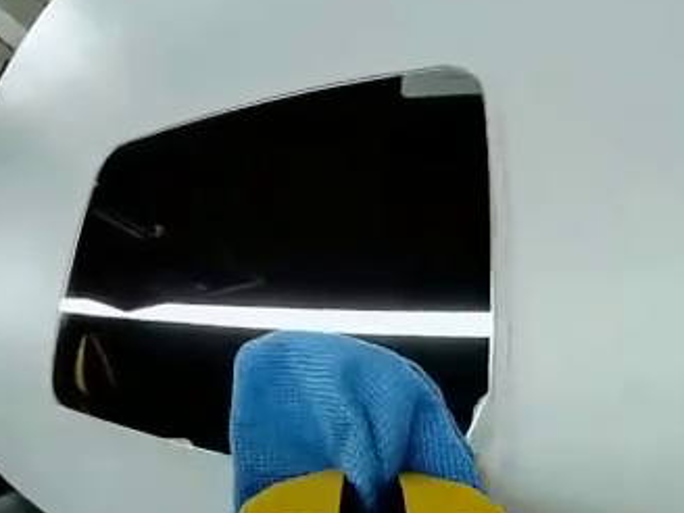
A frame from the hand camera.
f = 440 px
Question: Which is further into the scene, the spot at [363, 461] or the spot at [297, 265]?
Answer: spot at [297, 265]

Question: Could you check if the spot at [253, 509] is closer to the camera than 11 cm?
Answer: yes

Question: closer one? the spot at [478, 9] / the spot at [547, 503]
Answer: spot at [547, 503]

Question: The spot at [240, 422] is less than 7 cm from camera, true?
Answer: no

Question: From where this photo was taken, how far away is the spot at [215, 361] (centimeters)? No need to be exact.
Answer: 16

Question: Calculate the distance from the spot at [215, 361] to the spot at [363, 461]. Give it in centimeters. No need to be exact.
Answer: 8

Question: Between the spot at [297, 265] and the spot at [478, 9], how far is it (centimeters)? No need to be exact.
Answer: 15

